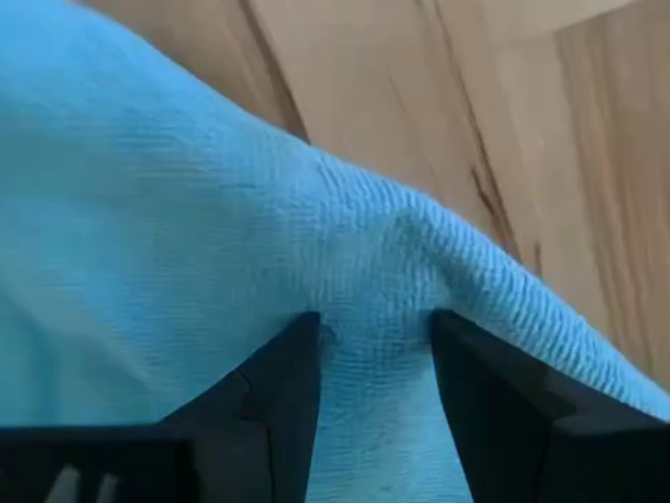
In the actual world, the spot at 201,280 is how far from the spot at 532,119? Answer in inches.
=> 3
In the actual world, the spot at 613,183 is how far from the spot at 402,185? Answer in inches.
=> 2
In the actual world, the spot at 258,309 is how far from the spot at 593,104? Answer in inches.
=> 3
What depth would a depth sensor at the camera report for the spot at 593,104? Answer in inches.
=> 4
